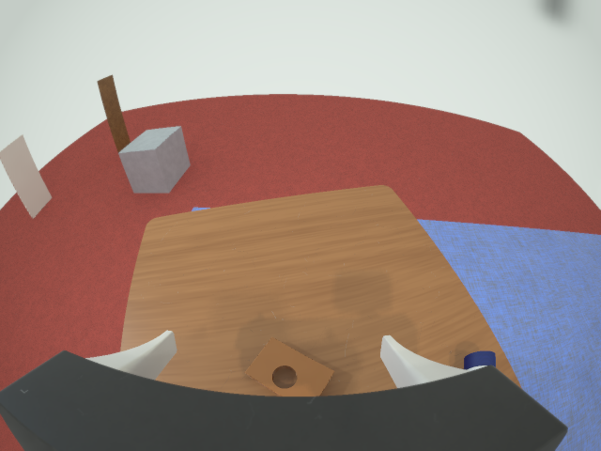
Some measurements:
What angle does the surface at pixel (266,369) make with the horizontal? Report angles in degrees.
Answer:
0 deg
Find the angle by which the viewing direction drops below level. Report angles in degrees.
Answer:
43 deg
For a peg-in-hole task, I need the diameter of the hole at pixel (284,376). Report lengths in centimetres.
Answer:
2.0 cm
